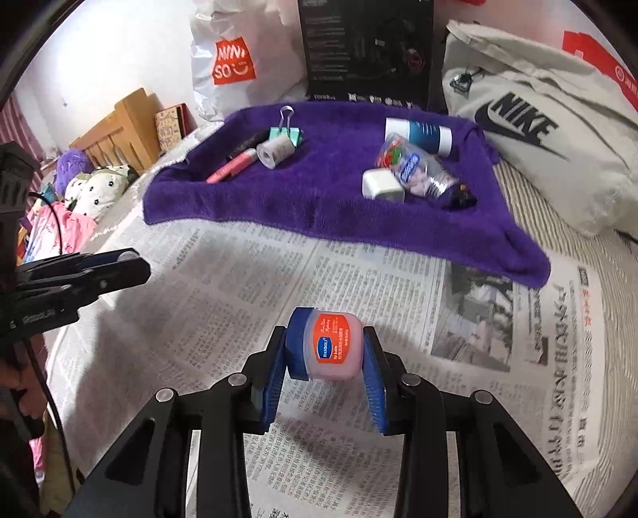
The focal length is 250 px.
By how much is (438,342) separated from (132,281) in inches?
8.10

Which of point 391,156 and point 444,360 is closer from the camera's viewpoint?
point 444,360

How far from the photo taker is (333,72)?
312mm

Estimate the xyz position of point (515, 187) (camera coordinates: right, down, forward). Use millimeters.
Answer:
(231, -102, 216)

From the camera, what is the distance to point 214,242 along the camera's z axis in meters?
0.203

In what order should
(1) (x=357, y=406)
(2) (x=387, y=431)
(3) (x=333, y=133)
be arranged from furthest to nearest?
(3) (x=333, y=133) > (1) (x=357, y=406) > (2) (x=387, y=431)

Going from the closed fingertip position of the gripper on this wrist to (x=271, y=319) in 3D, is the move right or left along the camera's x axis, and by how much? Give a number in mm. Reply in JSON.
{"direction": "left", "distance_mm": 36}

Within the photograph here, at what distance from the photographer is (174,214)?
224mm

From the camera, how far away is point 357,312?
0.154 metres

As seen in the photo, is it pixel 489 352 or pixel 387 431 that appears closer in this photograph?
pixel 387 431

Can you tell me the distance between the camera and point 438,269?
0.166 meters

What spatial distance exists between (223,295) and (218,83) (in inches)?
15.22

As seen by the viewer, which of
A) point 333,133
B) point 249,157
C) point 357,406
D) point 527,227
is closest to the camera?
point 357,406

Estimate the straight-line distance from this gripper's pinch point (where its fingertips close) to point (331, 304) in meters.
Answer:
0.034

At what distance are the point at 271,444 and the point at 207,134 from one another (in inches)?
18.53

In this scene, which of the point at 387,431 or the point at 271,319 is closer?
the point at 387,431

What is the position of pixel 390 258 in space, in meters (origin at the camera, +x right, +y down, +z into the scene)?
(0.049, -0.009, 0.175)

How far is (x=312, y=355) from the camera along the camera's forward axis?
0.105m

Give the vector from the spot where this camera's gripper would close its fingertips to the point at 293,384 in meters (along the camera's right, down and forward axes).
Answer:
(-0.019, 0.028, 0.000)

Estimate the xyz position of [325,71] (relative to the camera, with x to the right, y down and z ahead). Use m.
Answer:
(0.003, -0.341, 0.315)

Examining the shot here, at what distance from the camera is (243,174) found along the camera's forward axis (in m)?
0.251

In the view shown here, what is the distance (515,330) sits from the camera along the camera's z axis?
0.130 metres

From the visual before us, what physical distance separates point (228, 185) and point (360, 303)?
144mm

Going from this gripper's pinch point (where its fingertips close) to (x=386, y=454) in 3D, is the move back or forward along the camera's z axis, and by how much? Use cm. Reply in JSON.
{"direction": "back", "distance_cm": 3.0}

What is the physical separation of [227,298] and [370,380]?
121mm

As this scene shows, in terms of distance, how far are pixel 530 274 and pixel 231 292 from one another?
22.9 centimetres

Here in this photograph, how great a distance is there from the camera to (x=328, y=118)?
291 millimetres
